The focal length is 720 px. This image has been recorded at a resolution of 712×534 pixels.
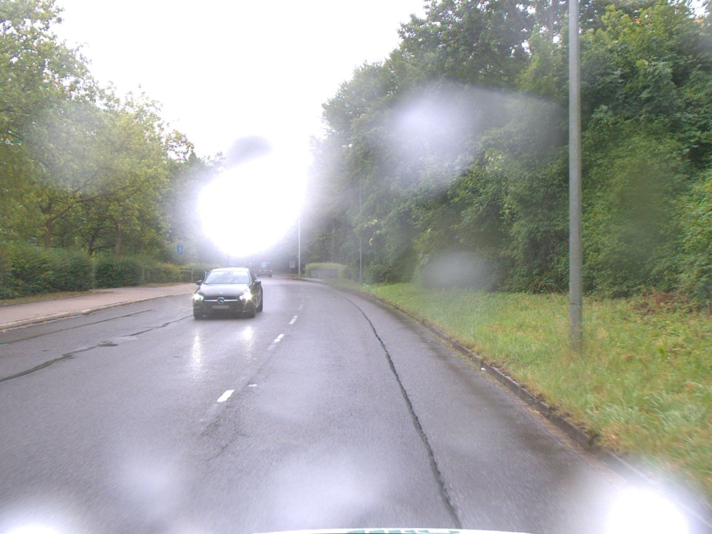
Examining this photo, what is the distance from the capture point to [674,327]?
36.6 feet

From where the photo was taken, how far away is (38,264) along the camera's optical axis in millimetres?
31564

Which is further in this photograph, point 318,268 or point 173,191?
point 318,268

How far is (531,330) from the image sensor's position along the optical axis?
12.5 meters

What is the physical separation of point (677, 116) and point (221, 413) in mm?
16016

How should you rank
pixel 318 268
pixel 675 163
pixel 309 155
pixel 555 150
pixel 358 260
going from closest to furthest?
pixel 675 163
pixel 555 150
pixel 358 260
pixel 309 155
pixel 318 268

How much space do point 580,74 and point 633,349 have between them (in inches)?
138

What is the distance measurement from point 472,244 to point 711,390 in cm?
2289

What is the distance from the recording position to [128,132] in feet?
121

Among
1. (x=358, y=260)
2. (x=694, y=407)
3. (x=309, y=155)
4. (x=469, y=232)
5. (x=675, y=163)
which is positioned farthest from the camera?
(x=309, y=155)

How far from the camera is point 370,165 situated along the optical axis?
42.1 meters

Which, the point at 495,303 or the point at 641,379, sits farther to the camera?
the point at 495,303

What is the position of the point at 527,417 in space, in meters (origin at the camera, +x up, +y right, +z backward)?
(-1.46, 1.73, -7.27)

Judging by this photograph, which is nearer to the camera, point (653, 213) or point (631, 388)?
point (631, 388)

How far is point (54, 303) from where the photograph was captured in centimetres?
2825

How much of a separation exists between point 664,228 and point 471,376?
8.11 m

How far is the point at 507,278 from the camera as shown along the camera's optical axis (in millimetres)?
24921

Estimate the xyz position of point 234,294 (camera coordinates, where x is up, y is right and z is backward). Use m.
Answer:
(-0.77, -3.60, -21.45)

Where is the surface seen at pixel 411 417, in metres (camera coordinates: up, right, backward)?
(-1.44, 0.56, -7.26)

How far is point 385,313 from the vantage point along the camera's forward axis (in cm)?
2215

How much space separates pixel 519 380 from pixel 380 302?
19.5 metres

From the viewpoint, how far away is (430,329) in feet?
54.7

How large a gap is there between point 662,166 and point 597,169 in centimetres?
172
